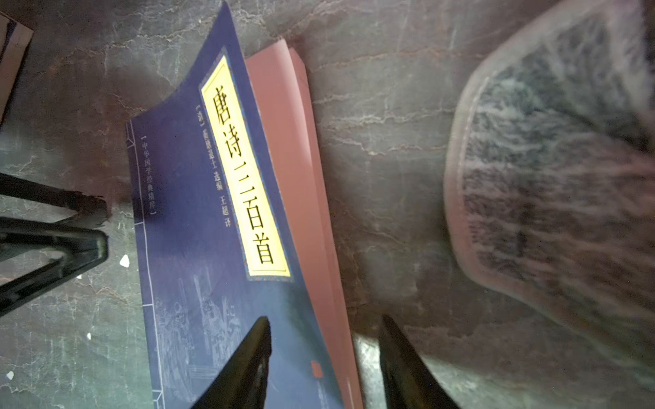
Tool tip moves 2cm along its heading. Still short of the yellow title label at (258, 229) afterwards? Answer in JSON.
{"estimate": true}
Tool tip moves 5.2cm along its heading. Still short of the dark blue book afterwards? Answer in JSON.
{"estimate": false}
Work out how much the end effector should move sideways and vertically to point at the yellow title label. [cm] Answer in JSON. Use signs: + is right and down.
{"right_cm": -3.2, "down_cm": -2.7}
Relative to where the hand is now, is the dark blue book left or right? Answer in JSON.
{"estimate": "left"}
